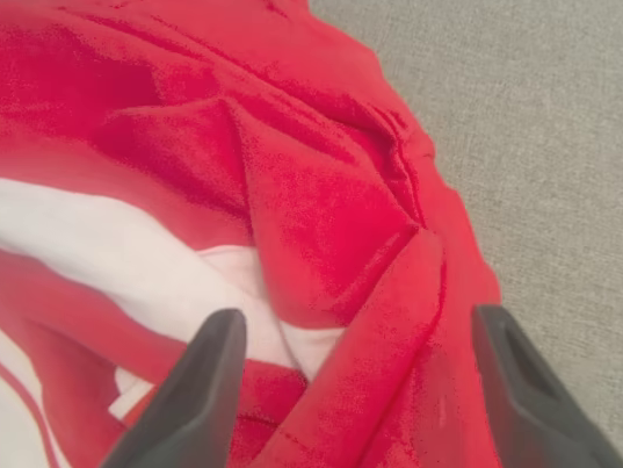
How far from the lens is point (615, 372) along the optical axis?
0.20 meters

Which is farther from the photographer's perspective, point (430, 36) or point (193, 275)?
point (430, 36)

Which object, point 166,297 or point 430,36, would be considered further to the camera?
point 430,36

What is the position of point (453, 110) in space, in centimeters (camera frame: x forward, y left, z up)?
(26.2, -6.5, 5.6)

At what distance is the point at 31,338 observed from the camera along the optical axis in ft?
0.53

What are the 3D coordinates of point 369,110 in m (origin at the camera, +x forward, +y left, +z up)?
(0.172, -0.018, 0.036)

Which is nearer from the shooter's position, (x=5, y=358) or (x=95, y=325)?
(x=95, y=325)

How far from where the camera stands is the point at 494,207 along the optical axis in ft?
0.78

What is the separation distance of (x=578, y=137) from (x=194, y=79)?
0.583 feet

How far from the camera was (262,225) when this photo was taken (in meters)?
0.14

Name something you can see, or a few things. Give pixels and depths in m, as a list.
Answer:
- crumpled red-and-white jersey garment [151,103]: 0.178 m

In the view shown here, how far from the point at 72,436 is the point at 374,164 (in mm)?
113

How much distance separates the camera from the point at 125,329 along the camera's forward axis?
0.465ft

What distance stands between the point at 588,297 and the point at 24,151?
0.20m

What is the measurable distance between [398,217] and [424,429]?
56 mm

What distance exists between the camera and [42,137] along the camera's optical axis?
178mm

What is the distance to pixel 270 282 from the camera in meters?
0.14

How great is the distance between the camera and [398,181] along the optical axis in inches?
6.37
